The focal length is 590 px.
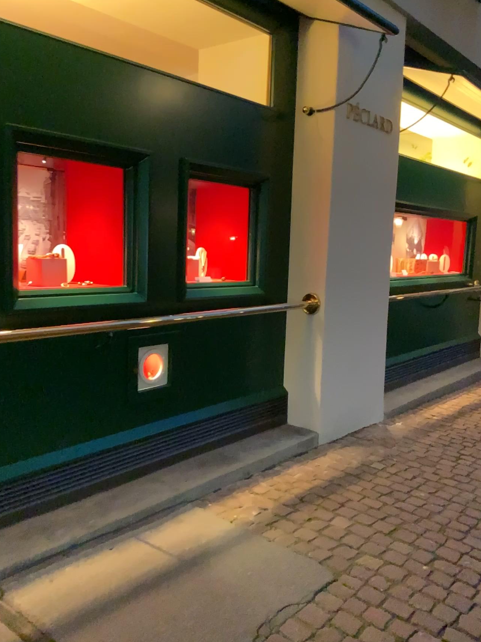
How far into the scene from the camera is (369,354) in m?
4.66

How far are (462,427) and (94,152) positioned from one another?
11.6ft

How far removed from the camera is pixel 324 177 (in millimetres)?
3903

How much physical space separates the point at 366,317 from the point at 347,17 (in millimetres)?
2171

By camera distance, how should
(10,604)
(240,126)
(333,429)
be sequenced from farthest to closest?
(333,429) > (240,126) > (10,604)

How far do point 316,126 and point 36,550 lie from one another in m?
2.99

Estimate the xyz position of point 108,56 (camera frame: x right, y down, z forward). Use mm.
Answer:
(-655, -1314, 2917)

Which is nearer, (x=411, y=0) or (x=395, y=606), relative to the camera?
(x=395, y=606)

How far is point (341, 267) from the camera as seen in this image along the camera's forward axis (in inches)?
164

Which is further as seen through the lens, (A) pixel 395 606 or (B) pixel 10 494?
(B) pixel 10 494

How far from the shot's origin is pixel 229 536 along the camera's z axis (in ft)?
8.93

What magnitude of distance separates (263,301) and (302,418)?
0.91 metres

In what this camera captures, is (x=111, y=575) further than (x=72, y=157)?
No

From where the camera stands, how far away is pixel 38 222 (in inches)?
126

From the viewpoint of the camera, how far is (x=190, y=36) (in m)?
3.86

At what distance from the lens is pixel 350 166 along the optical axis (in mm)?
4190

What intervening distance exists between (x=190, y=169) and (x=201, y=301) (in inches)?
30.6

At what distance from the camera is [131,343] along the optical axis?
3144 mm

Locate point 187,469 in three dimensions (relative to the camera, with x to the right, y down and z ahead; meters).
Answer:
(-0.30, 0.84, 3.35)

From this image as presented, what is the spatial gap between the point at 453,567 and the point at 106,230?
241cm

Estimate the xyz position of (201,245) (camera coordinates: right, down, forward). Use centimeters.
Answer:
(-27, -53, 410)

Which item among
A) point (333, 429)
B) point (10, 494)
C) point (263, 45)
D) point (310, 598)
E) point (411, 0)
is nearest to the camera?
point (310, 598)

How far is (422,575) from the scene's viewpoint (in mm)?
2527
